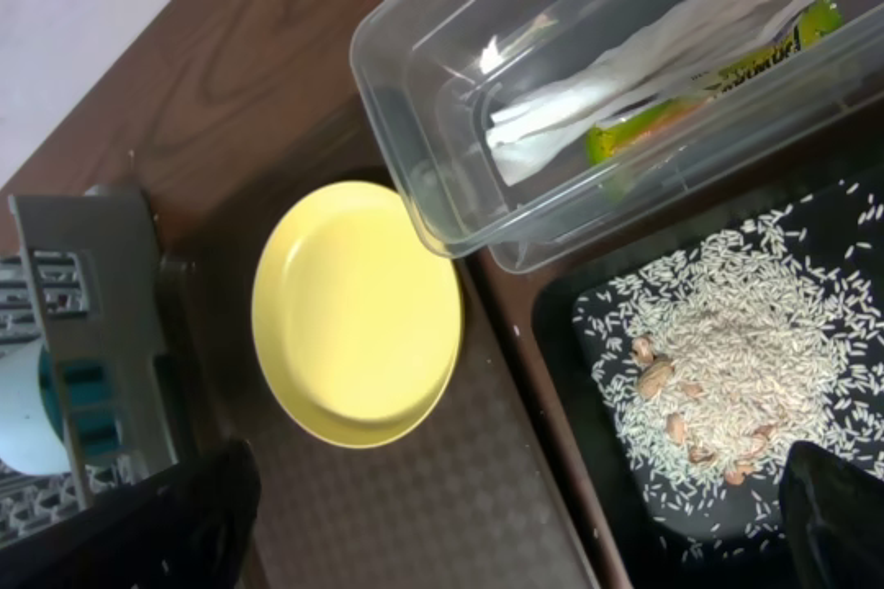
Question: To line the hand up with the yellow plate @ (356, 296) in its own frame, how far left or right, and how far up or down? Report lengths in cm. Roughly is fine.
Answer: In gripper coordinates, pointing the fingers straight at the yellow plate @ (356, 296) calls for a shift of 12 cm left and 9 cm down.

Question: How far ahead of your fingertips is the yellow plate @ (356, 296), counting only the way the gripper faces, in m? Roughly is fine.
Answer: The along-axis distance from the fingertips to the yellow plate @ (356, 296) works out to 0.28 m.

